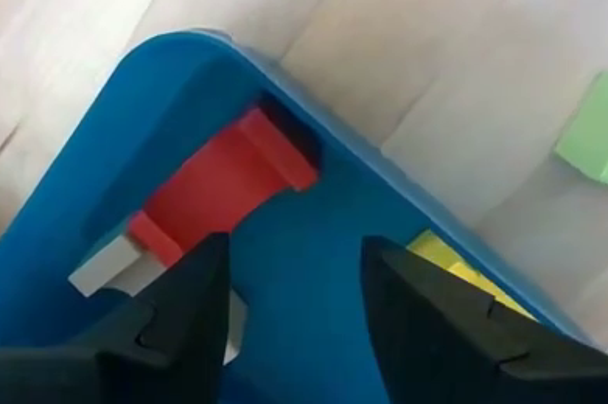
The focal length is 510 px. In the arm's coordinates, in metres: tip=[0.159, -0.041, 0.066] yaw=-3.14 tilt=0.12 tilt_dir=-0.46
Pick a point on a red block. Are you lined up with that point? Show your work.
Red block: at (220, 181)
Where the gripper would land: (286, 179)
Gap right in the image ≈ -0.022 m
Gap up in the image ≈ -0.002 m
Image right, in the arm's axes = (cos(yaw), sin(yaw)) = (cos(-3.14), sin(-3.14)) = (-1.000, -0.002)
Image up, in the arm's axes = (-sin(yaw), cos(yaw)) = (0.002, -1.000)
Move = gap right * image right + gap up * image up = -0.022 * (-1.000, -0.002) + (-0.002) * (0.002, -1.000) = (0.022, 0.002) m
Goal = tip + move = (0.159, -0.041) + (0.022, 0.002) = (0.181, -0.039) m
Length of the move = sqrt(0.022^2 + 0.002^2) = 0.022 m
Lined up (within 0.02 m)? 0.022 >= 0.02, so no
